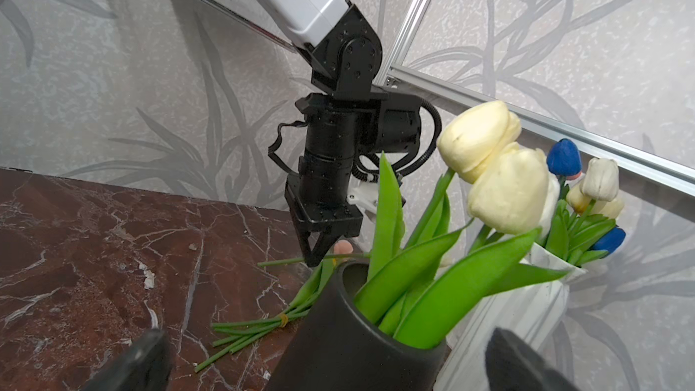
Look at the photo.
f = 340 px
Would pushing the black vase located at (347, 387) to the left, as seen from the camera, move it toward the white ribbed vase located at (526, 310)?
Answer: No.
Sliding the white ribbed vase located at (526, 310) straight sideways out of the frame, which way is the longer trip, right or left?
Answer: Left.
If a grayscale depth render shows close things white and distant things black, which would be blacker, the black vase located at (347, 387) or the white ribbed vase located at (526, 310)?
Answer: The white ribbed vase.
